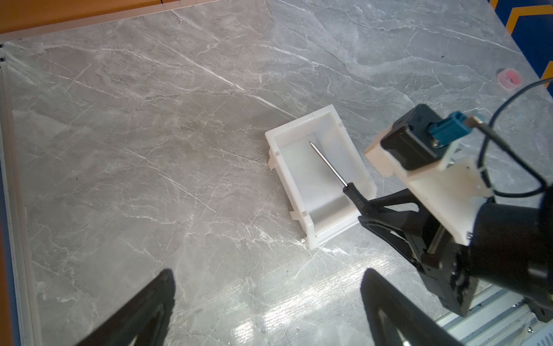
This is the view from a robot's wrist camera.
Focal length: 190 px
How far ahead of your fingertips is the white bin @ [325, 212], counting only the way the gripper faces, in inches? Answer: About 8.5 in along the axis.
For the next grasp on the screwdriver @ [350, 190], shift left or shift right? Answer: Hmm, right.
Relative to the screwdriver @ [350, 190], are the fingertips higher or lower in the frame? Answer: The fingertips are lower in the frame.
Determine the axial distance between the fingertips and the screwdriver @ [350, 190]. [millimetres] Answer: I'd say 146 mm.
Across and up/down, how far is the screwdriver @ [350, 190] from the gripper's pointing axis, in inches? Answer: Move 3.9 in to the right and 1.7 in down.
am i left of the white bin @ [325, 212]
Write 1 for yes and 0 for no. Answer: 1
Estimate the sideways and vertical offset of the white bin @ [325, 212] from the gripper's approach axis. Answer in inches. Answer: Aligning the claw with the white bin @ [325, 212] in the gripper frame takes 3.7 in to the right and 5.1 in down.
